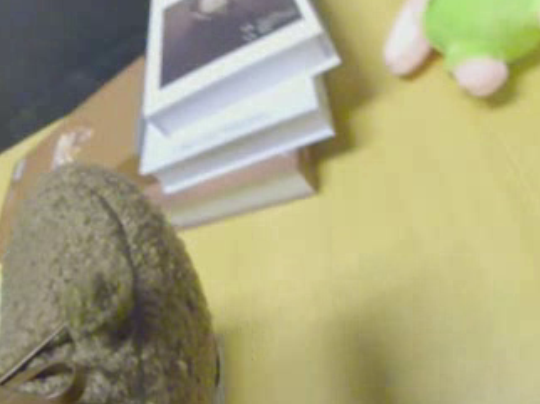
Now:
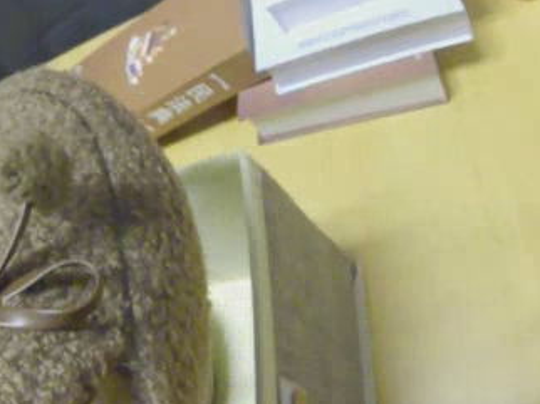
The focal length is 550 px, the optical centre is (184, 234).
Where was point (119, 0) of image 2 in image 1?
[73, 89]
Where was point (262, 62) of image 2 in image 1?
[146, 166]
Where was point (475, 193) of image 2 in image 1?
[326, 280]
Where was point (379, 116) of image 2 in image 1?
[255, 208]
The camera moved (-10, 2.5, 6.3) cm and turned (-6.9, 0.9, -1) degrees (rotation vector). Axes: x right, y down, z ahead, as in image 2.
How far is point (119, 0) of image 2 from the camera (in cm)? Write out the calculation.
Same point in image 1: (73, 89)
Lens distortion: too large to triangulate
Depth by eye ≈ 84.6 cm
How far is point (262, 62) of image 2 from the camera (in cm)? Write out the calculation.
Same point in image 1: (146, 166)
Lens distortion: too large to triangulate
Depth by eye ≈ 40.6 cm
